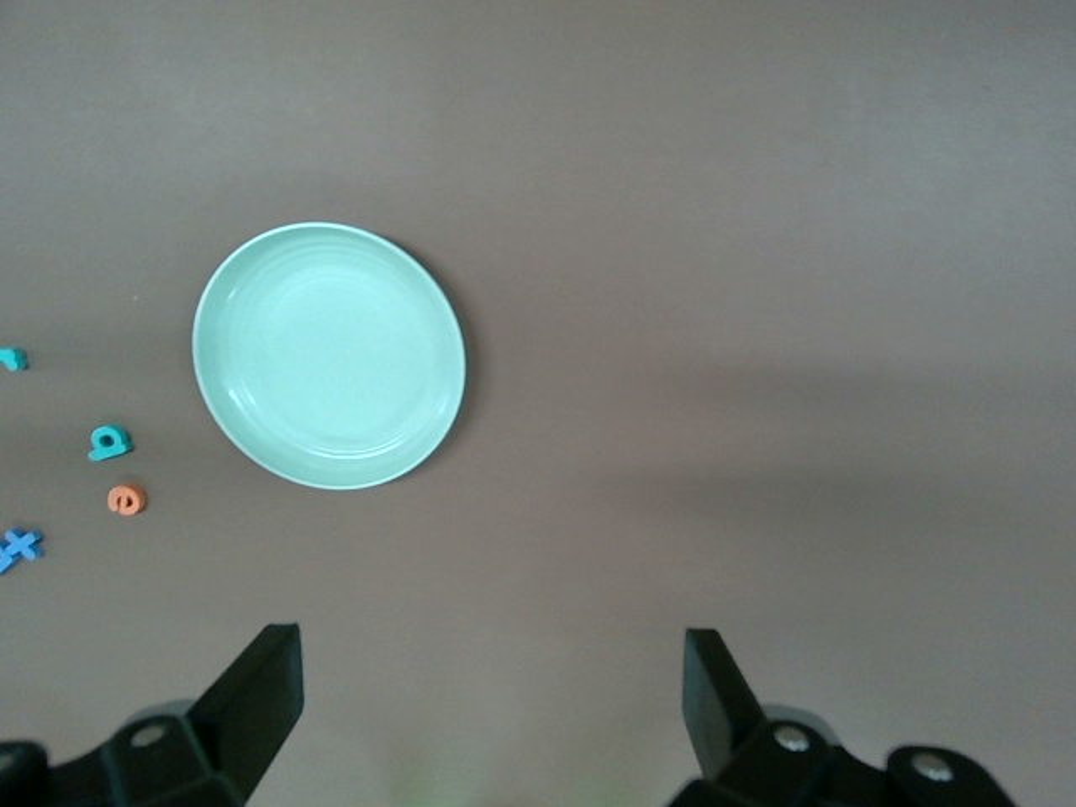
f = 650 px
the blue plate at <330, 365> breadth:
19.8 centimeters
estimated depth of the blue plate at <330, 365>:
49.5 centimeters
